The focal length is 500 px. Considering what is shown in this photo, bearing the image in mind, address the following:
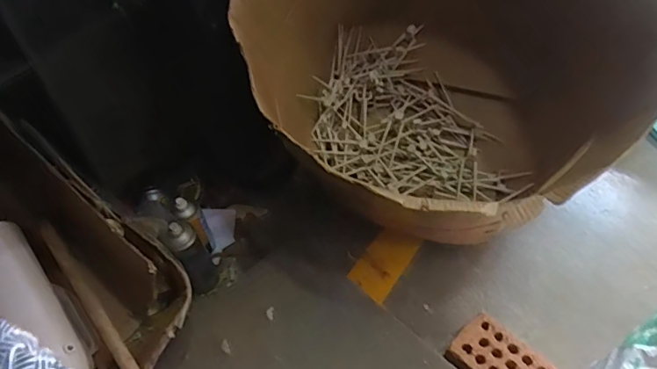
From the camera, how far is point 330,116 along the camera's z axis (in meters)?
1.288

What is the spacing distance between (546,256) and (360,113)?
1.864 feet

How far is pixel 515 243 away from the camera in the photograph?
3.810 feet

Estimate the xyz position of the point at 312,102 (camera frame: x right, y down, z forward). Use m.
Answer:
(-0.041, -0.207, 1.248)

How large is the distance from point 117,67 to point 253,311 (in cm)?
52.7

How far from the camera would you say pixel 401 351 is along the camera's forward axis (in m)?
0.896

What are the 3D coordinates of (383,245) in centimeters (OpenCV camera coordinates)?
(13.2, 14.7, 119.1)

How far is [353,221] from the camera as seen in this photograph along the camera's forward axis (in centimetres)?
120.9

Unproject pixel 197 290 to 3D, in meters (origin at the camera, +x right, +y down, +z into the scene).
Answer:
(-0.283, 0.228, 1.067)

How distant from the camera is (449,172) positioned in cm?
122.7

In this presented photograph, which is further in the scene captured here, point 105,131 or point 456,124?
point 456,124

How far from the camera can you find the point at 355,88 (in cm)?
127.4

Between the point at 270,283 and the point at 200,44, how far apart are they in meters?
0.487

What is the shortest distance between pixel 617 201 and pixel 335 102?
0.767m

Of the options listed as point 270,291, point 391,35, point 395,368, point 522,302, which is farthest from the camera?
point 391,35

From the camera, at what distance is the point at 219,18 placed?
0.901m

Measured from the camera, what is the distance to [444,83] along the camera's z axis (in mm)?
1324

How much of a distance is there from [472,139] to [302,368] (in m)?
0.703

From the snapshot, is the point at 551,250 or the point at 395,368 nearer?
the point at 395,368

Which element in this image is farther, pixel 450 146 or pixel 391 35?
pixel 391 35

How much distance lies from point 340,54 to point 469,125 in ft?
1.259

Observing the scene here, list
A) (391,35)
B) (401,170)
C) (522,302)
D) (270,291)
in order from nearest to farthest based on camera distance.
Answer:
(270,291) < (522,302) < (401,170) < (391,35)

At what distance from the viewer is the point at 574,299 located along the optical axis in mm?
1055
